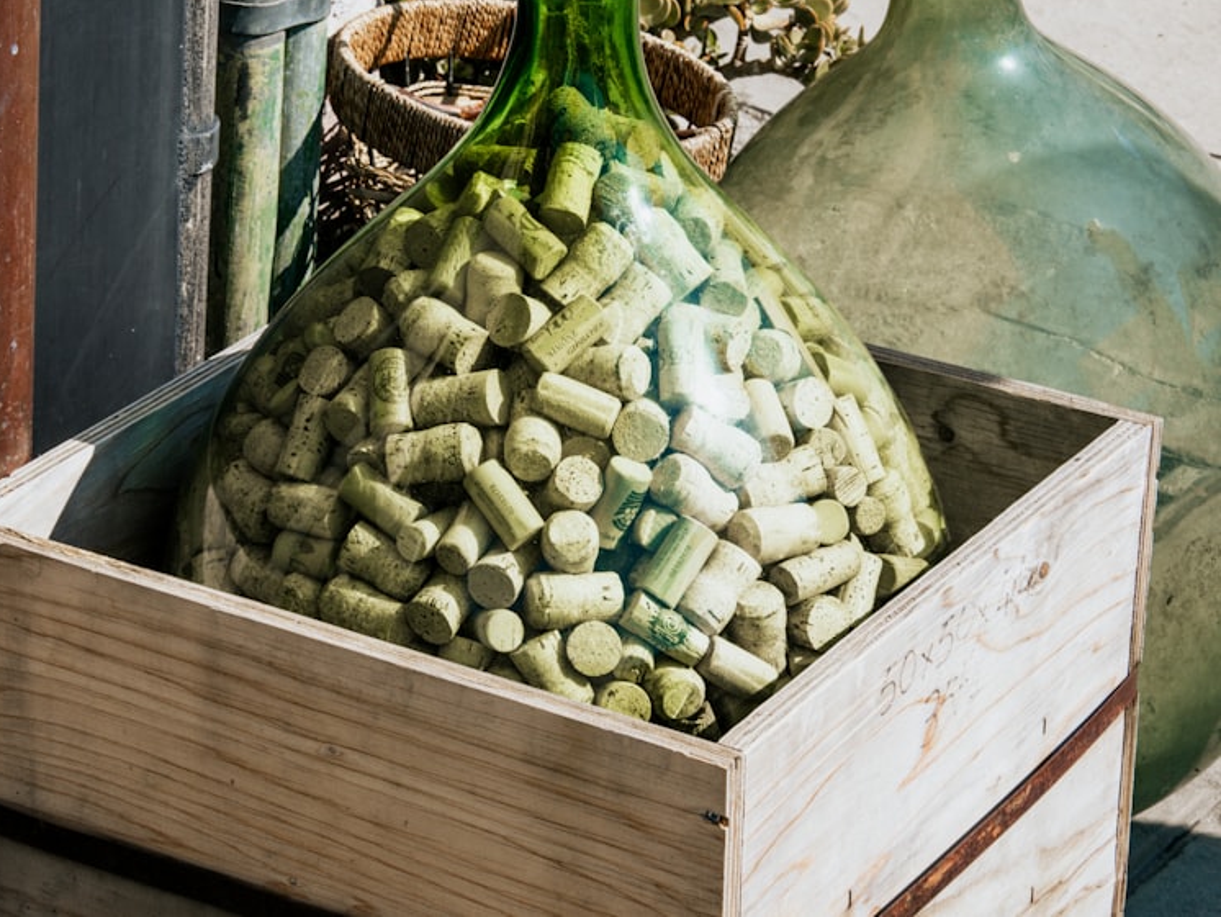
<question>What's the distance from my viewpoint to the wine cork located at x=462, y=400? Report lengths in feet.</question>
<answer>About 4.9 ft</answer>
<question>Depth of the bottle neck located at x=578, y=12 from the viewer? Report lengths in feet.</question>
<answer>About 5.0 ft</answer>
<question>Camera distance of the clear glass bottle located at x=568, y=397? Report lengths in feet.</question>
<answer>About 4.9 ft</answer>
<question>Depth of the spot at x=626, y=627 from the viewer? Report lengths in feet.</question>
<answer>About 4.9 ft</answer>
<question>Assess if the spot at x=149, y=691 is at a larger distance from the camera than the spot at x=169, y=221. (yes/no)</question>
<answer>No</answer>
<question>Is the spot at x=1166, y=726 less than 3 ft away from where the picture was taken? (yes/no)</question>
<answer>No</answer>
